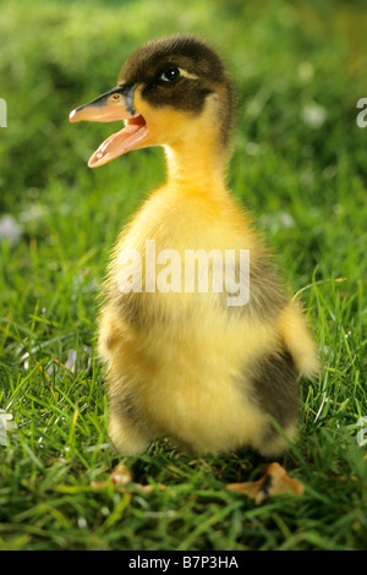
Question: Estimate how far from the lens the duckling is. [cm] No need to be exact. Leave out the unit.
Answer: 35

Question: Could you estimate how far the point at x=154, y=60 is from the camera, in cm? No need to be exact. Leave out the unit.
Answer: 36

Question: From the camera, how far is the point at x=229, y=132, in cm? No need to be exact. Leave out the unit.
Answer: 37

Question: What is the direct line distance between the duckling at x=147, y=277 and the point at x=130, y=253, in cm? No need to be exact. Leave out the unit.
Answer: 1

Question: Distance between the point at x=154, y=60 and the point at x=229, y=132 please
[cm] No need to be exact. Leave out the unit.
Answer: 3

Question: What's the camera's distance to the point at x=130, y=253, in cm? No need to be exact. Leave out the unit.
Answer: 36

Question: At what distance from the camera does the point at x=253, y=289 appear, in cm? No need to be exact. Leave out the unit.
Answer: 35

